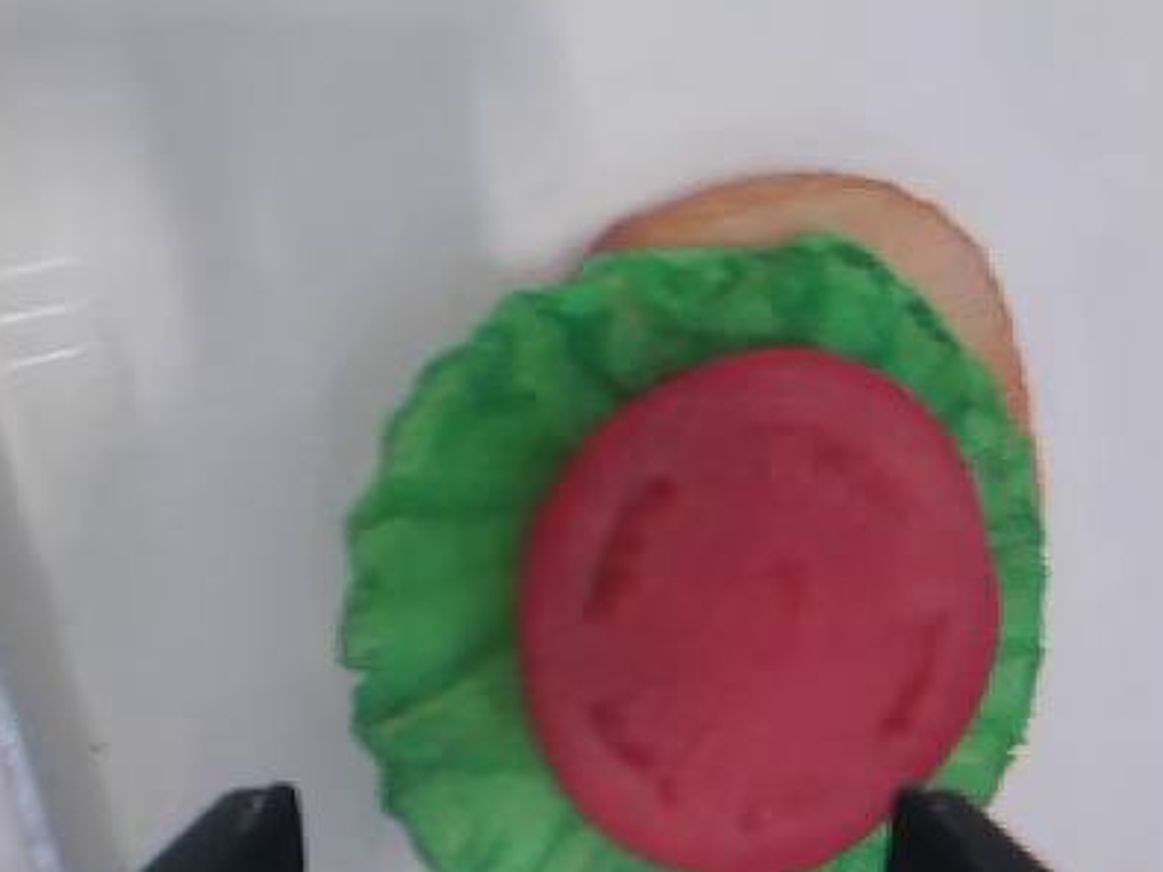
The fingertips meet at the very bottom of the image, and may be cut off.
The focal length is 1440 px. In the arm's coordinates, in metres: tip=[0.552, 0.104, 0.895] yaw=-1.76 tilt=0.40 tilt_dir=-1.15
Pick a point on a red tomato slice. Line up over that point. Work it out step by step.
Red tomato slice: at (764, 599)
Where the gripper would land: (388, 625)
Error right in the image ≈ 0.051 m
Error up in the image ≈ 0.003 m
Image right, in the arm's axes = (cos(yaw), sin(yaw)) = (cos(-1.76), sin(-1.76)) = (-0.188, -0.982)
Image up, in the arm's axes = (-sin(yaw), cos(yaw)) = (0.982, -0.188)
Move = error right × image right + error up × image up = 0.051 × (-0.188, -0.982) + 0.003 × (0.982, -0.188) = (-0.007, -0.051) m
New position = tip + move = (0.552, 0.104) + (-0.007, -0.051) = (0.545, 0.053) m
Distance to move = √((-0.007)² + (-0.051)²) = 0.051 m
Lined up before the move (within 0.02 m)? 0.051 ≥ 0.02, so no
